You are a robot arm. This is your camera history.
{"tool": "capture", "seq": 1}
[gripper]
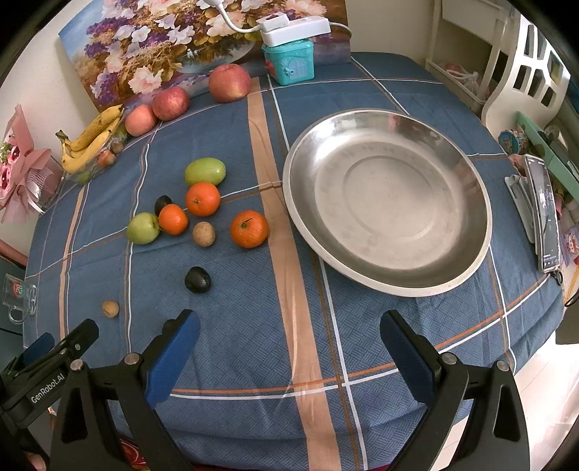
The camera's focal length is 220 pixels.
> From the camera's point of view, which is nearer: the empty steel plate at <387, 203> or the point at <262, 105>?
The nearer one is the empty steel plate at <387, 203>.
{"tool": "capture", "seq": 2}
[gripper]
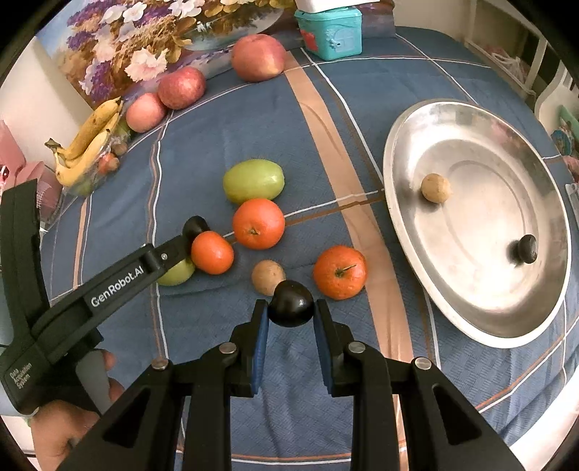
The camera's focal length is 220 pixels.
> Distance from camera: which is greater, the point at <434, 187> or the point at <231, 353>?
My answer is the point at <434, 187>.
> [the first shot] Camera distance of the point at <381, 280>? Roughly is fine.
17 cm.
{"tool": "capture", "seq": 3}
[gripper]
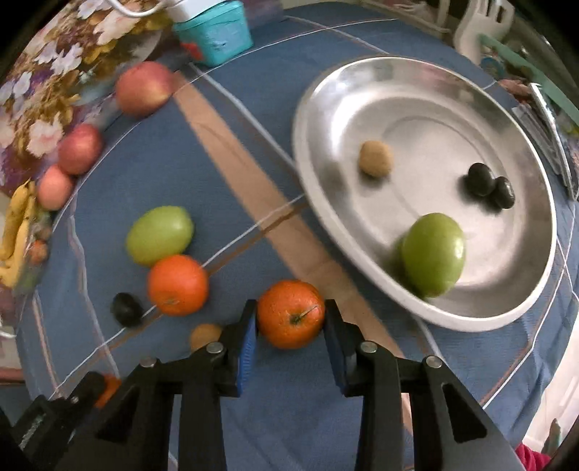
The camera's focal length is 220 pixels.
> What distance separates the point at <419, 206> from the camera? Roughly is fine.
It's about 13 cm away.
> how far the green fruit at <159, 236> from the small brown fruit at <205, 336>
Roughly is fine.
Straight line: 7 cm.
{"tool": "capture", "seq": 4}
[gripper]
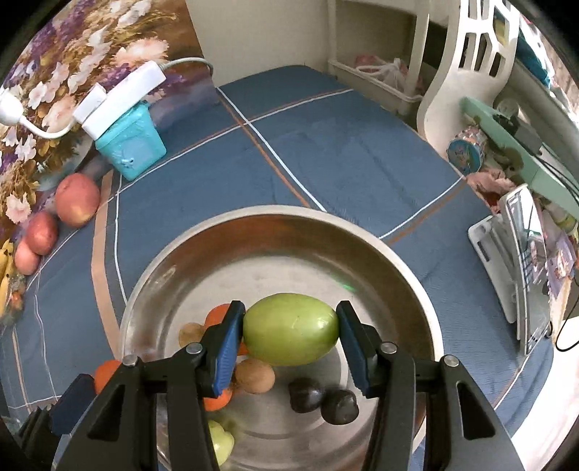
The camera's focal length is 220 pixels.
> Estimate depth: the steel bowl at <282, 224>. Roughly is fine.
Looks like 16 cm.
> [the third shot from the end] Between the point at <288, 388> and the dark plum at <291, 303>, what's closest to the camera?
The dark plum at <291, 303> is closer to the camera.
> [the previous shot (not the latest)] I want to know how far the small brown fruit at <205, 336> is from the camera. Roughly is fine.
It's roughly 12 cm from the lens.
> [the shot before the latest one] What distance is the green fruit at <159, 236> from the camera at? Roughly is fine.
Its depth is about 12 cm.
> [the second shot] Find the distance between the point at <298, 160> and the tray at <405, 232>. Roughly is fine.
About 12 cm.
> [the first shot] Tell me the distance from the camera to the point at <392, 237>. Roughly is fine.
Roughly 21 cm.
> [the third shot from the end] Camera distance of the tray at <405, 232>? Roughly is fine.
Its depth is about 13 cm.
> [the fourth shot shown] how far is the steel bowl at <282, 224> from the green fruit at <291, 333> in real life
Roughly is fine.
That's roughly 9 cm.
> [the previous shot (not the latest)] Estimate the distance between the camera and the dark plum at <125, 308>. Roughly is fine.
Somewhere near 13 cm.
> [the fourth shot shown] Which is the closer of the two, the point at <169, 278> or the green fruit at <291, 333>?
The green fruit at <291, 333> is closer to the camera.
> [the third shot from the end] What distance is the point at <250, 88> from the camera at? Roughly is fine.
24 cm or so.
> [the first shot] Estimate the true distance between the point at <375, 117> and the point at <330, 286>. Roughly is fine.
approx 22 cm
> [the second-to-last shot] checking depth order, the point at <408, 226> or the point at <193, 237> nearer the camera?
It looks like the point at <408, 226> is nearer.
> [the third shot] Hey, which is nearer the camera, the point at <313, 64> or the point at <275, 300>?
The point at <275, 300>, it seems.
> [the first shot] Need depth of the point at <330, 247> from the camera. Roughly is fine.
It's about 20 cm away.
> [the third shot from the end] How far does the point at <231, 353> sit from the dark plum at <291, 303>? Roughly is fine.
That's roughly 5 cm.
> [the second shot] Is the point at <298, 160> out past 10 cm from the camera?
yes
